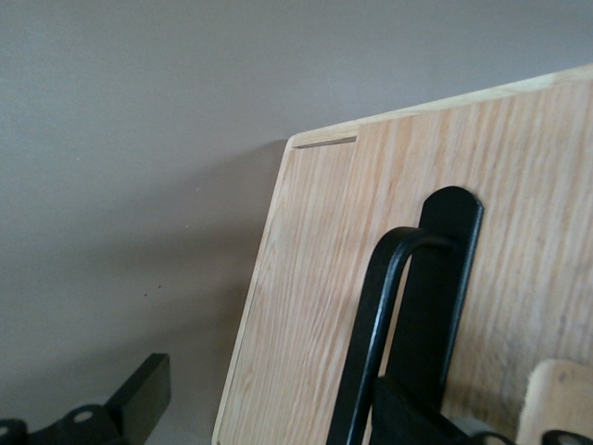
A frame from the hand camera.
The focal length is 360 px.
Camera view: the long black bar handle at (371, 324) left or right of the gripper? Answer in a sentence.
To bring the tool in line with the long black bar handle at (371, 324), nudge it right.

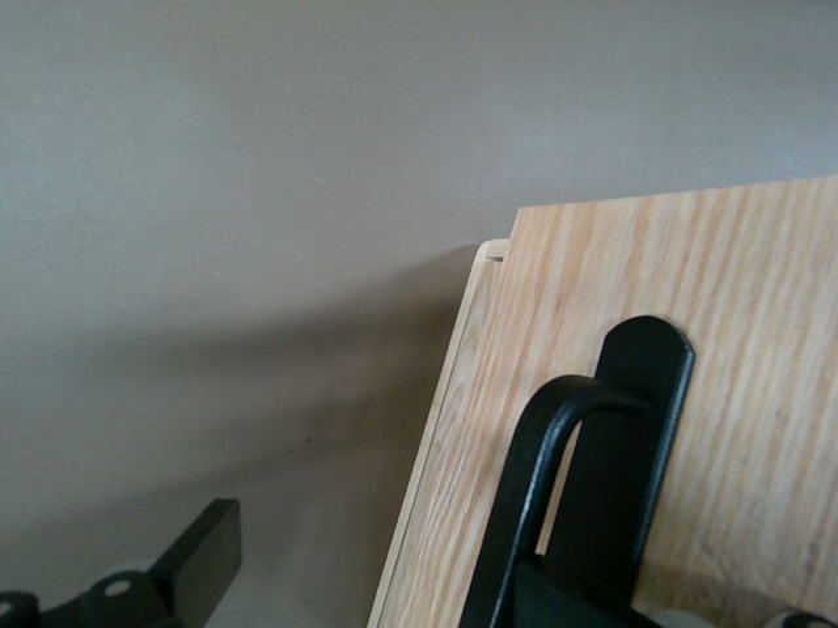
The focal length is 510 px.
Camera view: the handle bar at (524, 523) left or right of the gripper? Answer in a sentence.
To bring the tool in line with the handle bar at (524, 523), nudge it right.

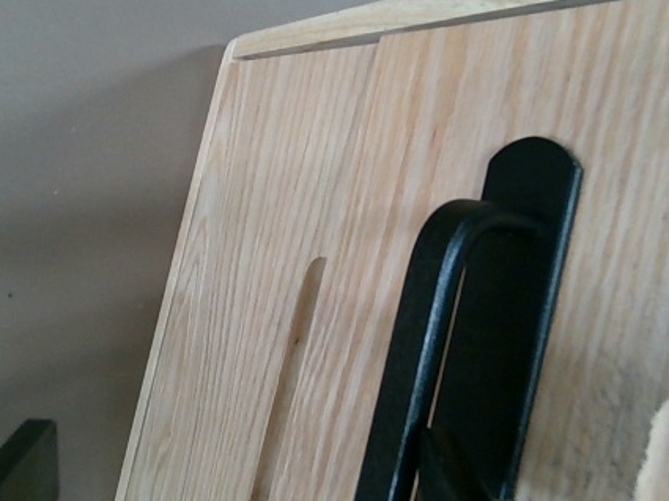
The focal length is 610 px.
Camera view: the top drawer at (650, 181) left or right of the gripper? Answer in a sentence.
To bring the tool in line with the top drawer at (650, 181), nudge it right.

